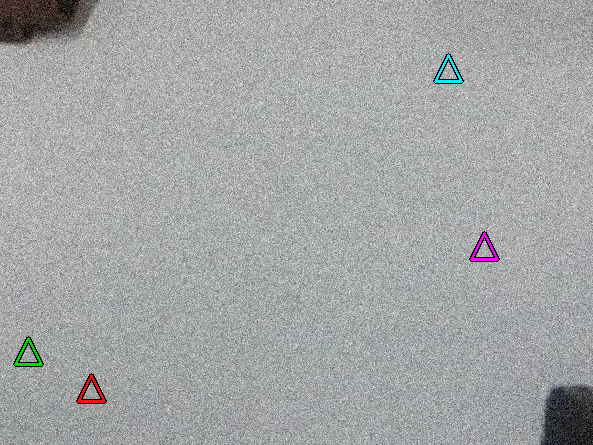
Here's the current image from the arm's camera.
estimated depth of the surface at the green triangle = 37.8 cm.
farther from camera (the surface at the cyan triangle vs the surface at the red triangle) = The surface at the cyan triangle.
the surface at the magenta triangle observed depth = 41.4 cm.
